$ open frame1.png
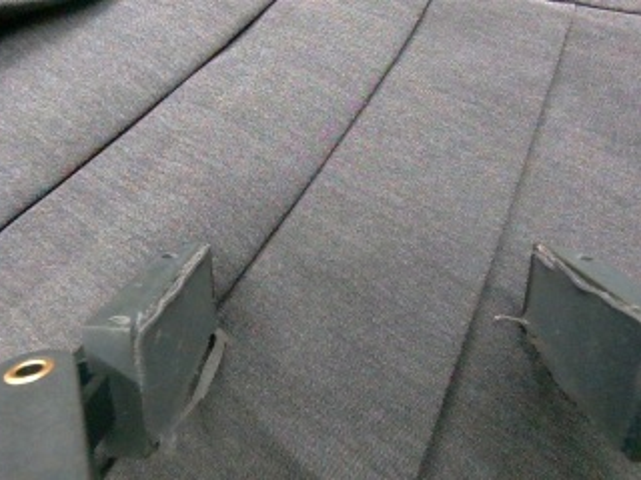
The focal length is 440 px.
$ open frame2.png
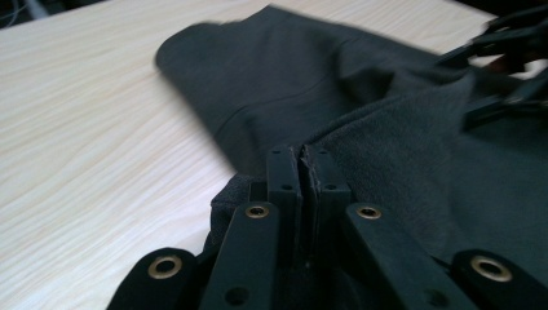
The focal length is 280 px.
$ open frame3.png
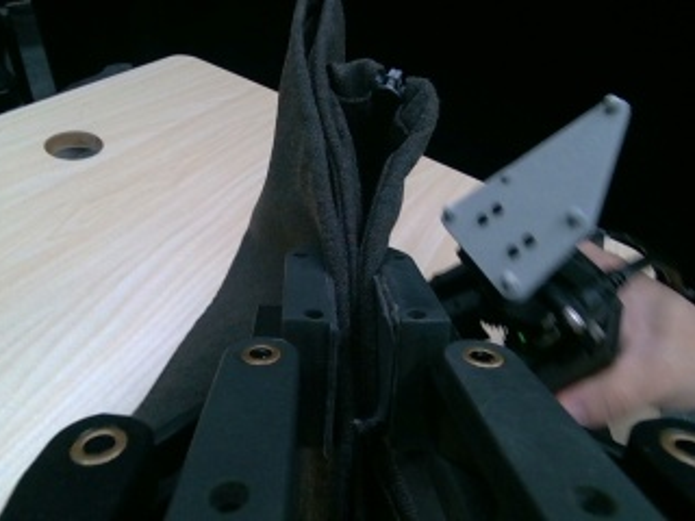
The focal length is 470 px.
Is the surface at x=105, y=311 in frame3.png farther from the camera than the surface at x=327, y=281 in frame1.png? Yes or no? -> Yes.
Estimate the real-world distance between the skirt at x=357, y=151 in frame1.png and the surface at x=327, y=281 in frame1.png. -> 53 mm.
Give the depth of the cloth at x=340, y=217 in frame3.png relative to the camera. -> 103 mm.
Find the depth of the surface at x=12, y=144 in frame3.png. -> 389 mm.
